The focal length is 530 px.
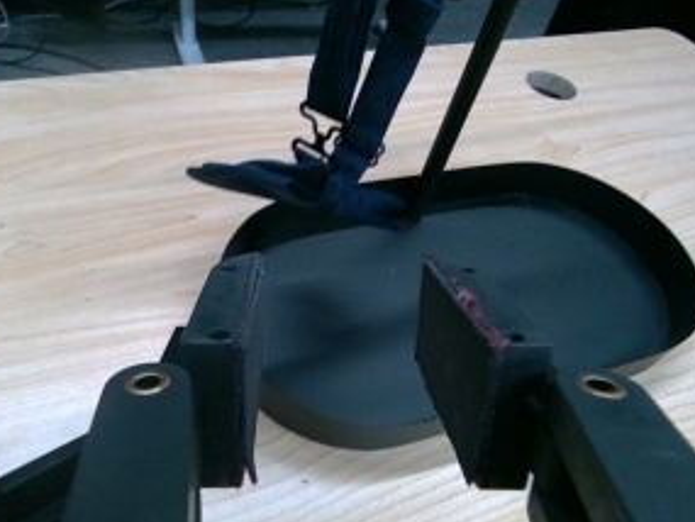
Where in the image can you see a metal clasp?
(325, 140)

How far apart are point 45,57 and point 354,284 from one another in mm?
1547

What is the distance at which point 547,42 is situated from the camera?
0.595m

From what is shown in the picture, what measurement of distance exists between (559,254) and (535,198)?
5.1cm

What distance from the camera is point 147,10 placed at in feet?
5.612

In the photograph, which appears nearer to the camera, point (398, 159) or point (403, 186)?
point (403, 186)

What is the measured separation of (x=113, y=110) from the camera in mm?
383

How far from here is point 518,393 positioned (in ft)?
0.252

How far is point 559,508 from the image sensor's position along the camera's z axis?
69 mm

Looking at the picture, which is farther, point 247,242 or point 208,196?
point 208,196

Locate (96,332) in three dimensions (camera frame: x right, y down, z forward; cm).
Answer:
(-13.2, 3.8, 26.6)

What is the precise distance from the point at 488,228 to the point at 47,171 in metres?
0.300

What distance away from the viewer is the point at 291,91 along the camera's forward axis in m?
0.444

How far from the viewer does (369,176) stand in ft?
1.290

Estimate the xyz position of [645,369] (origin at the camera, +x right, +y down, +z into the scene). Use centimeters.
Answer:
(17.0, 6.3, 32.2)

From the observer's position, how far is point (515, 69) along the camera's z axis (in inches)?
21.38

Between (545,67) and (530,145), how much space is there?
5.78 inches
